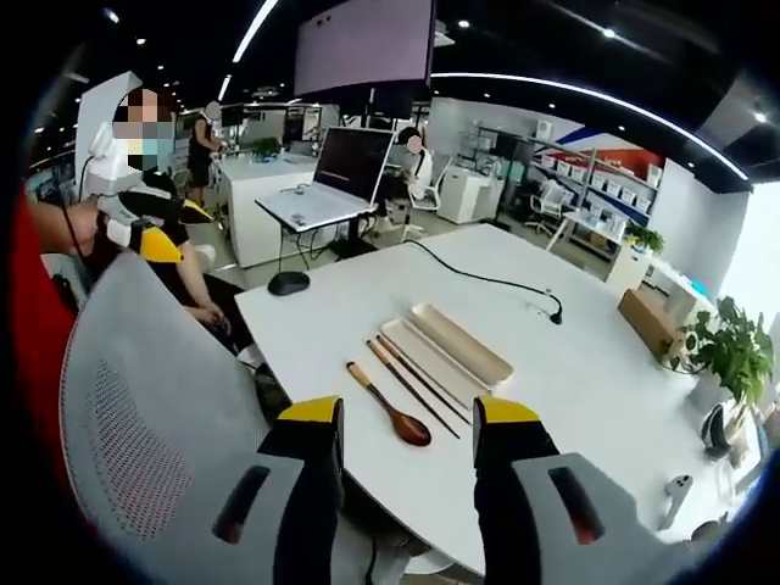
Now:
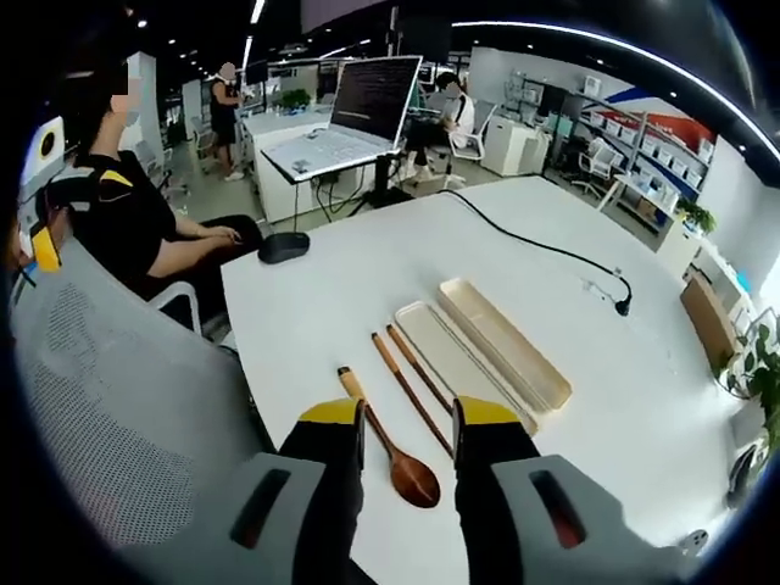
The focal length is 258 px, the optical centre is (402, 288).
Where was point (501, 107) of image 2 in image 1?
[457, 157]
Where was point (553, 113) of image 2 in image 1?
[506, 160]
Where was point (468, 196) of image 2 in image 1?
[428, 245]
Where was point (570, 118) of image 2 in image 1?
[522, 163]
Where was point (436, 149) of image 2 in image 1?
[396, 201]
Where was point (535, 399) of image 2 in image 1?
[488, 378]
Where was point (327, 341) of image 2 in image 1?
[335, 347]
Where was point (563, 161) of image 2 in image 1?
[516, 204]
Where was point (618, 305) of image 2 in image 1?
[552, 317]
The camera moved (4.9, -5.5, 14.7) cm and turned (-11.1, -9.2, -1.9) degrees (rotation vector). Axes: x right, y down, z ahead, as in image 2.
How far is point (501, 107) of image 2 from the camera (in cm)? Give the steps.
In image 1: (457, 157)
Lens distortion: too large to triangulate
Estimated depth: about 395.6 cm
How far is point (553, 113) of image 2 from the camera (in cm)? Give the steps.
In image 1: (506, 160)
Lens distortion: too large to triangulate
Estimated depth: about 341.5 cm
